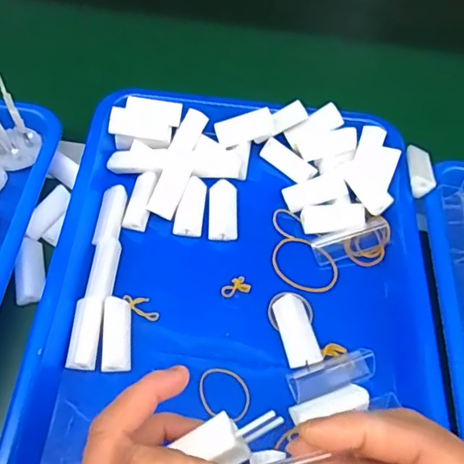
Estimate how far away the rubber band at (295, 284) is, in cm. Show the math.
Opposite edges: (275, 246), (333, 287)
Physical span ≈ 5.2 cm
Span in pixels = sqrt((333 - 275)^2 + (287 - 246)^2) = 71 px
Focal length ≈ 520 px
Depth = focal length * physical span / span in pixels = 520 * 5.2 / 71 = 38.1 cm
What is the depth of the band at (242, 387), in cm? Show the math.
Opposite edges: (234, 372), (235, 422)
Physical span ≈ 3.1 cm
Span in pixels = sqrt((235 - 234)^2 + (422 - 372)^2) = 50 px
Depth = focal length * physical span / span in pixels = 520 * 3.1 / 50 = 32.2 cm
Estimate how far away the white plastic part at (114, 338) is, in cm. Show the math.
Opposite edges: (116, 297), (116, 372)
Physical span ≈ 4.9 cm
Span in pixels = 372 - 297 = 75 px
Depth = focal length * physical span / span in pixels = 520 * 4.9 / 75 = 34.0 cm
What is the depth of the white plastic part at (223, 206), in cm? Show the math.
Opposite edges: (223, 179), (222, 240)
Physical span ≈ 4.6 cm
Span in pixels = sqrt((223 - 222)^2 + (240 - 179)^2) = 61 px
Depth = focal length * physical span / span in pixels = 520 * 4.6 / 61 = 39.2 cm
